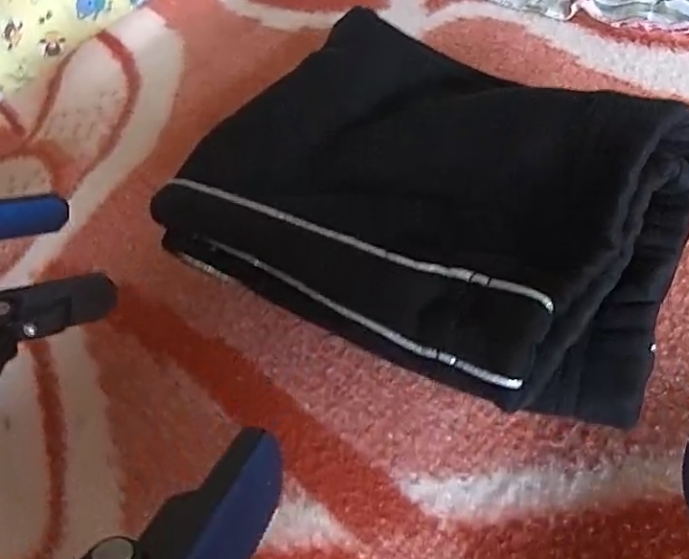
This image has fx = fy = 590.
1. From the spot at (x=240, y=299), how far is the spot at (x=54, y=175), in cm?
Roughly 24.8 cm
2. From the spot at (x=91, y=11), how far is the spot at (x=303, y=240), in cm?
Roughly 45.5 cm
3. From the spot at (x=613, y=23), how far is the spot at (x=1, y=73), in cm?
Roughly 55.1 cm
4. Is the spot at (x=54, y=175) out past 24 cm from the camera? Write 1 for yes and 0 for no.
1
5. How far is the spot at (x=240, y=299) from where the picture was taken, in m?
Roughly 0.276 m
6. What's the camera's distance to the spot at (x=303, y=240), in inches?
Roughly 7.6 in
